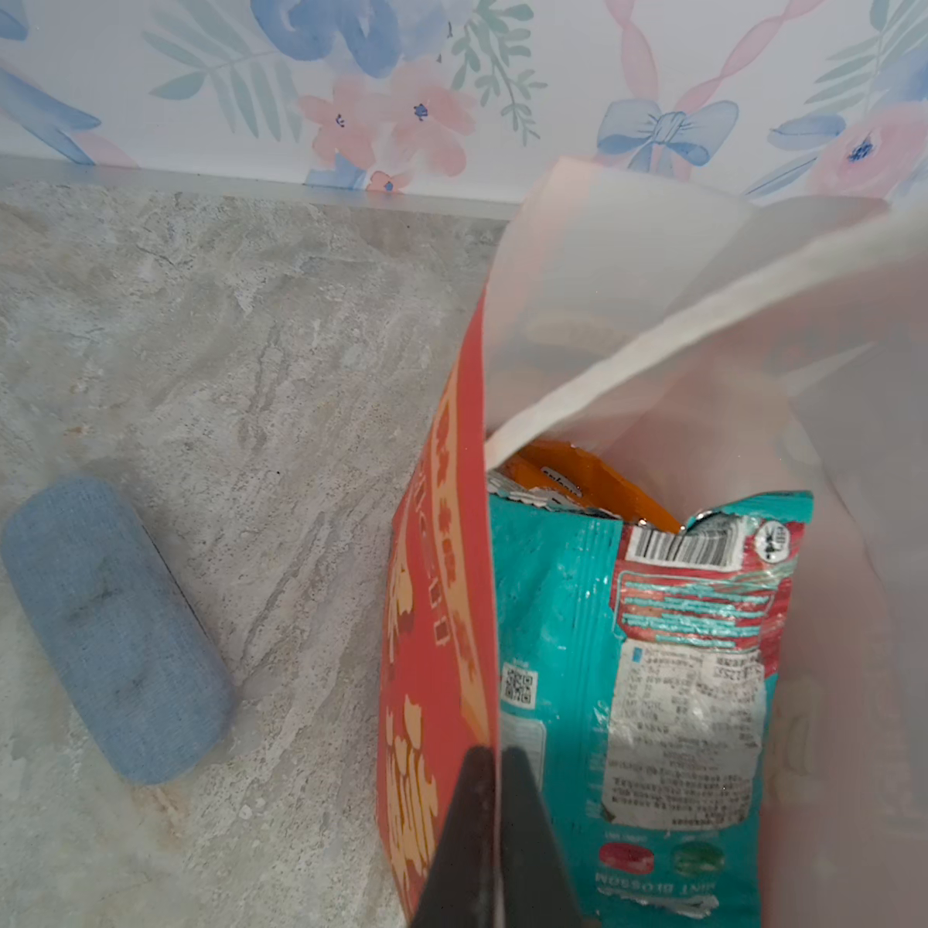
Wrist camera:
The teal packet near (641,616) vs the blue fabric case near (131,652), which is nearer the lens?

The teal packet.

How long is the blue fabric case near (131,652) in actual size? A rough figure will do.

Roughly 157 mm.

